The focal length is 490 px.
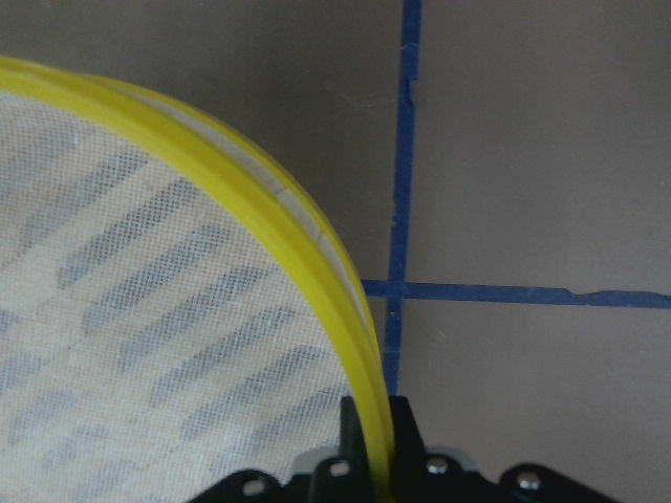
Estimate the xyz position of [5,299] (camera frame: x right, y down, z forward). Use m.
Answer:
(-0.104, 0.015, 0.152)

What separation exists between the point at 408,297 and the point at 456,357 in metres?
0.050

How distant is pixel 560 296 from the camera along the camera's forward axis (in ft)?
0.957

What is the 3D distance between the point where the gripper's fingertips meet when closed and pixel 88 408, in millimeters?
95

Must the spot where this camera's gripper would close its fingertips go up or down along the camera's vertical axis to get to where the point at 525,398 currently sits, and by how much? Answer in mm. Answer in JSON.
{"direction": "down", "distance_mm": 35}

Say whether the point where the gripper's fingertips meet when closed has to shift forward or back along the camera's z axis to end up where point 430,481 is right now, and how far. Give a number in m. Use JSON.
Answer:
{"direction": "back", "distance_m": 0.052}

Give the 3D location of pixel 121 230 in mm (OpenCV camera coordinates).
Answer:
(-64, -6, 145)

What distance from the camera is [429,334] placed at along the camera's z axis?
296 millimetres

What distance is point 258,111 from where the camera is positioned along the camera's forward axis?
26.7 centimetres

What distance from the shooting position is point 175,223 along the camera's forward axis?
142 mm

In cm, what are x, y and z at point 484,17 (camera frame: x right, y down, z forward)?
(7.8, -12.5, 25.9)

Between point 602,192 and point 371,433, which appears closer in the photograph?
point 371,433

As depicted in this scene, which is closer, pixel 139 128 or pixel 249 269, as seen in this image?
pixel 139 128

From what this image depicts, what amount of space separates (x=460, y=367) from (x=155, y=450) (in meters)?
0.194

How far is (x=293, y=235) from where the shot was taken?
10.8 centimetres

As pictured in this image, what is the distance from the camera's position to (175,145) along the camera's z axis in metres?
0.103

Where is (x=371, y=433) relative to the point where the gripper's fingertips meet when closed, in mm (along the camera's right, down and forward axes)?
(-3, -12, -38)

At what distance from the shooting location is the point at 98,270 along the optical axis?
15.0 cm

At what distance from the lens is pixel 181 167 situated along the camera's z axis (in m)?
0.104

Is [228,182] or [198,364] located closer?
[228,182]

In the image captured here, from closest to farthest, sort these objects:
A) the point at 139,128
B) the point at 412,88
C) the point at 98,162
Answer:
the point at 139,128 → the point at 98,162 → the point at 412,88

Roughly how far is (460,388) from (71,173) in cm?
24.9

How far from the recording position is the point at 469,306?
0.960 ft

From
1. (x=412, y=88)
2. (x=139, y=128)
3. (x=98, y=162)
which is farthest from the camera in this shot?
(x=412, y=88)

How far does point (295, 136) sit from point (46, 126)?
151 mm

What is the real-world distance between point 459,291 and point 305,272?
19.9cm

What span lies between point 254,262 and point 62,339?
0.070 m
